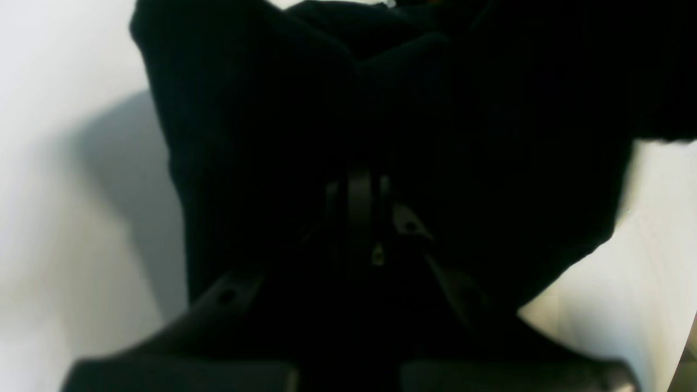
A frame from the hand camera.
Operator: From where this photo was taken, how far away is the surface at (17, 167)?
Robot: 8 centimetres.
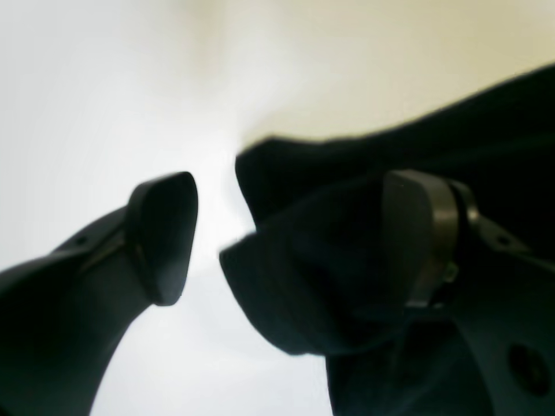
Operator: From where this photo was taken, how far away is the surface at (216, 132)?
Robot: 18 centimetres.
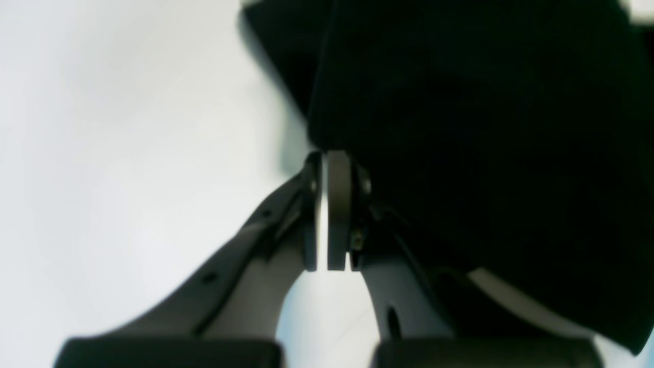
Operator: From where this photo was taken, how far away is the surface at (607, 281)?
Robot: 15 centimetres.
